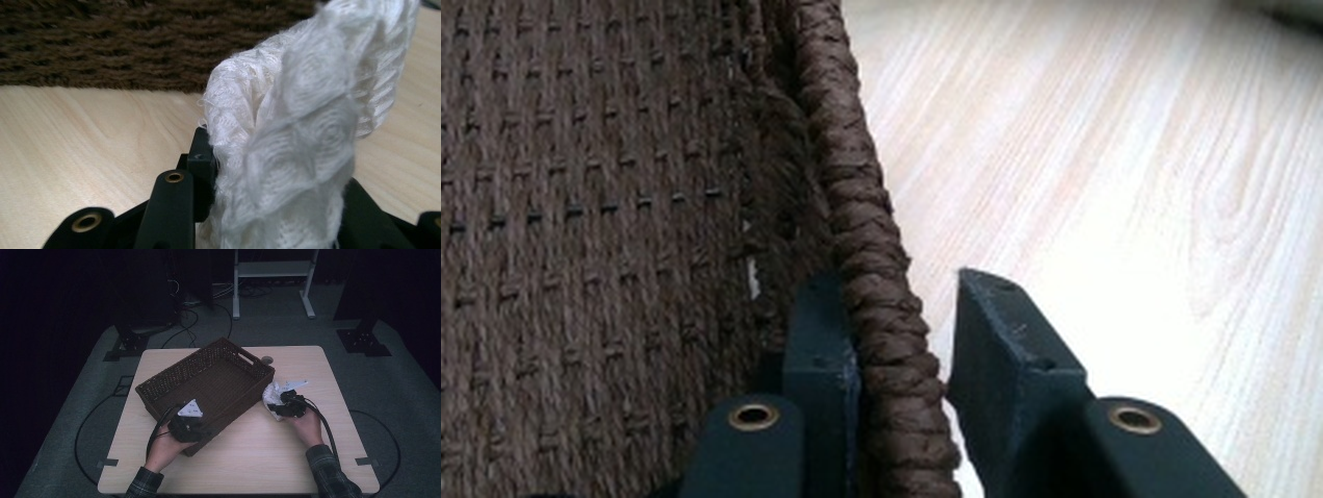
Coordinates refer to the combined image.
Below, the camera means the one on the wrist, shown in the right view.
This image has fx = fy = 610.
How far off is the point at column 1095, row 41 from whoever took this picture? Reply in plain English.
Answer:
Approximately 0.299 metres.
From the camera, how far is the pale wooden table located at column 1127, row 182? Reply in plain English.
Answer:
It's about 0.255 metres away.
Between the point at column 1116, row 35 and the point at column 1102, row 427, which is further from where the shot was taken? Reply in plain English.
Answer:
The point at column 1116, row 35 lies farther out.
how far behind the point at column 1084, row 462, depth-wise, is the point at column 1277, row 497? Reply in plain English.
Answer:
About 0.127 metres.
Estimate the distance from the camera to the point at column 1029, row 231. Reply in plain English.
Answer:
0.237 metres from the camera.
Tell me the distance from the viewpoint to the point at column 707, row 111. Reply in plain English.
Answer:
0.239 metres, roughly.
